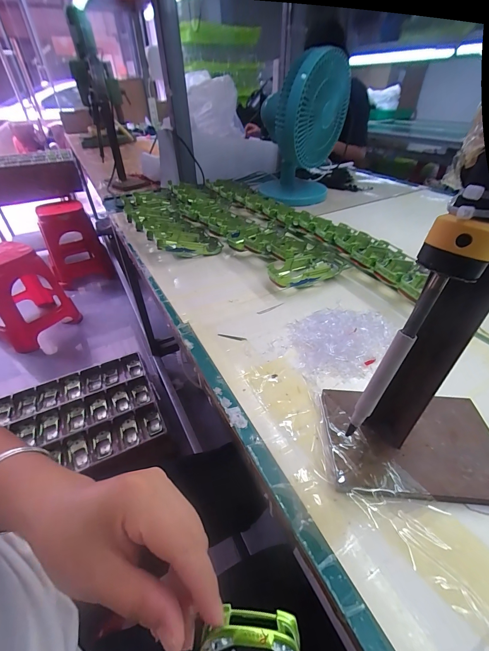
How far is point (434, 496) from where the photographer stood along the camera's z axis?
238 millimetres

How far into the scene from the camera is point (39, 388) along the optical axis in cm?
117.3

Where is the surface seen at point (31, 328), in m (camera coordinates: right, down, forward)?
(-1.074, 0.016, 1.489)

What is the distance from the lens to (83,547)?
0.499ft

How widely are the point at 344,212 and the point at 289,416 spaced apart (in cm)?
61.4

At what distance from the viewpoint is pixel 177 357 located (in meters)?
1.454

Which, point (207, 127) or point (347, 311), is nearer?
point (347, 311)

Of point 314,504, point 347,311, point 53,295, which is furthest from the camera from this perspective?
point 53,295

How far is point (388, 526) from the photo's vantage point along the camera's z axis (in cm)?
22.7

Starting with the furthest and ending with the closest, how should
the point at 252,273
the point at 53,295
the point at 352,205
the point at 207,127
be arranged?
1. the point at 53,295
2. the point at 207,127
3. the point at 352,205
4. the point at 252,273

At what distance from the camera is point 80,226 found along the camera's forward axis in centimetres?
187.6

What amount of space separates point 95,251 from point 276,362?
2.101 m

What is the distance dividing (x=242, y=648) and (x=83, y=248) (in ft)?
7.614

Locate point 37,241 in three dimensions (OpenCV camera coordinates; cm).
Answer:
(-151.3, -61.1, 215.2)

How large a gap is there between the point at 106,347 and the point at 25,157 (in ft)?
4.289

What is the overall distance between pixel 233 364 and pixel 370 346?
17.1 cm

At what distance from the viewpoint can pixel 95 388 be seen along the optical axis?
1.171 meters

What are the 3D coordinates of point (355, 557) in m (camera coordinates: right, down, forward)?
(0.081, 0.168, 0.213)

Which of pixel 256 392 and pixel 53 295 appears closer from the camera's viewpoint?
pixel 256 392

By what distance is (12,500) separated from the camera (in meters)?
0.182

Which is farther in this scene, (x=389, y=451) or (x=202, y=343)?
(x=202, y=343)

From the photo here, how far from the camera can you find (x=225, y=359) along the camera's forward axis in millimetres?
369

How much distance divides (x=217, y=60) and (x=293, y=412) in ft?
6.057
